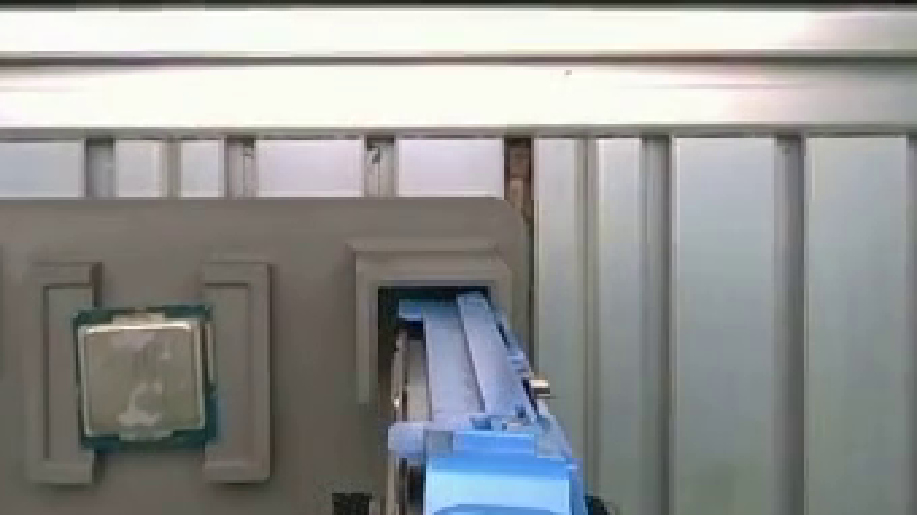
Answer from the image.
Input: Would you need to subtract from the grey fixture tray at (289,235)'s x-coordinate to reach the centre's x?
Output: No
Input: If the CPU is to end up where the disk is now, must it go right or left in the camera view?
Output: Right
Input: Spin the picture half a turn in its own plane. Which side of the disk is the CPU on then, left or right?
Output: Right
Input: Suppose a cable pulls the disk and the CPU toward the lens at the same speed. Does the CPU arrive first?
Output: No
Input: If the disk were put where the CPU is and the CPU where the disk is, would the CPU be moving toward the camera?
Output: Yes
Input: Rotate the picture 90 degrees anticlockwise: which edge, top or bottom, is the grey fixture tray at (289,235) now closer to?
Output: Bottom
